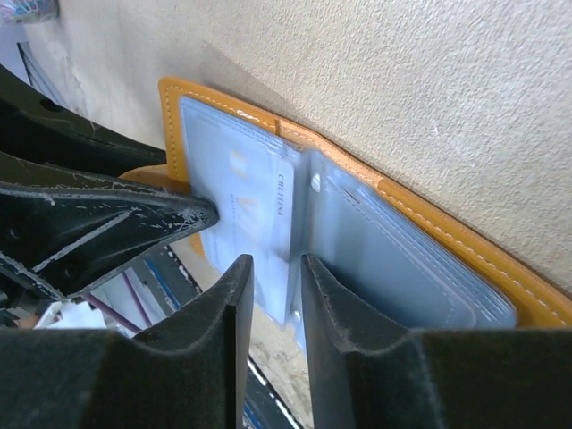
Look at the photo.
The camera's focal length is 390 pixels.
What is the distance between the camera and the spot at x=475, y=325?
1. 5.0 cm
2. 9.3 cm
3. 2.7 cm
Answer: 2. 9.3 cm
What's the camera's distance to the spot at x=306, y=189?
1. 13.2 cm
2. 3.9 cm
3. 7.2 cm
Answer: 1. 13.2 cm
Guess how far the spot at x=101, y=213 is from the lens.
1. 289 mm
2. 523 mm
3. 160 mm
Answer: 3. 160 mm
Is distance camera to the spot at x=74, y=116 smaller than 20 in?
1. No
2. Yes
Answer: 2. Yes
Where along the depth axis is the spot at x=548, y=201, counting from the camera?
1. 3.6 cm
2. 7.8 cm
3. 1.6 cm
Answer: 2. 7.8 cm
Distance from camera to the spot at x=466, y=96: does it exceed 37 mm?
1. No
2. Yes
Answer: 2. Yes
